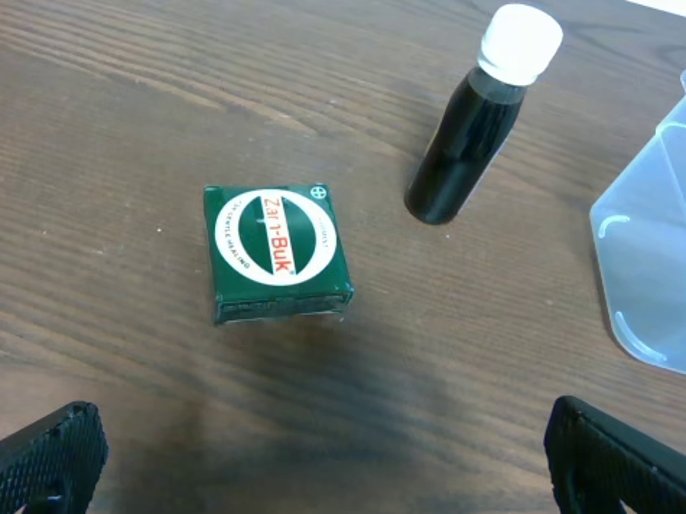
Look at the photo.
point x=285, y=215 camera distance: 222 mm
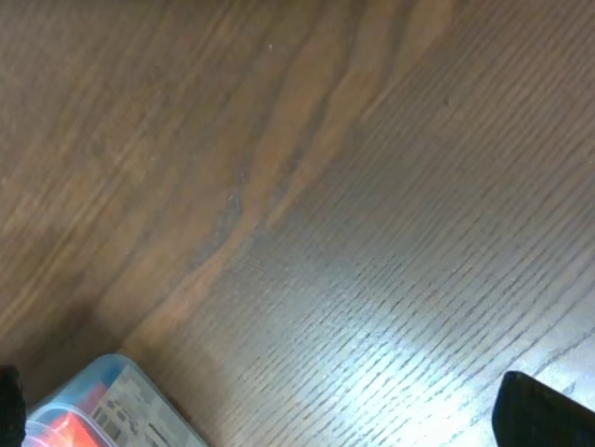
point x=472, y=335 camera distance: 267 mm
